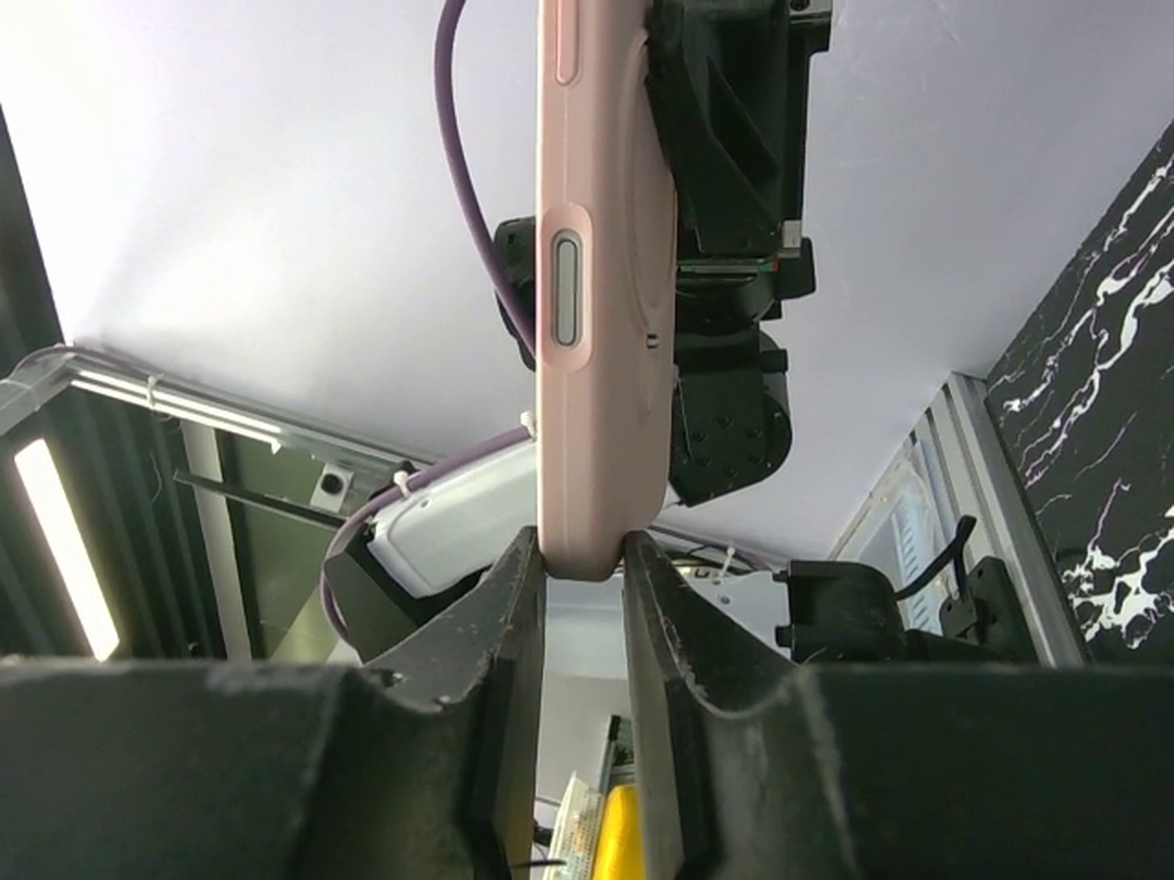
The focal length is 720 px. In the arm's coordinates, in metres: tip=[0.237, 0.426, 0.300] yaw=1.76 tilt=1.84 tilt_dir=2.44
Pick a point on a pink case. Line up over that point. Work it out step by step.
Pink case: pixel (606, 182)
Going straight down, the gripper lands: right of the picture
Error right in the picture ≈ 0.060 m (measured in the arm's xy plane; from this camera angle, the point appears left of the landing spot)
Error up in the picture ≈ -0.033 m
Picture right, in the arm's axes = (cos(yaw), sin(yaw)) = (cos(1.76), sin(1.76)) = (-0.188, 0.982)
Picture up, in the arm's axes = (-sin(yaw), cos(yaw)) = (-0.982, -0.188)
Move = error right × picture right + error up × picture up = 0.060 × (-0.188, 0.982) + (-0.033) × (-0.982, -0.188) = (0.021, 0.065) m
Goal = tip + move = (0.237, 0.426) + (0.021, 0.065) = (0.258, 0.491) m
Distance to move = √(0.021² + 0.065²) = 0.068 m
Lined up before moving (within 0.02 m)? 0.068 ≥ 0.02, so no
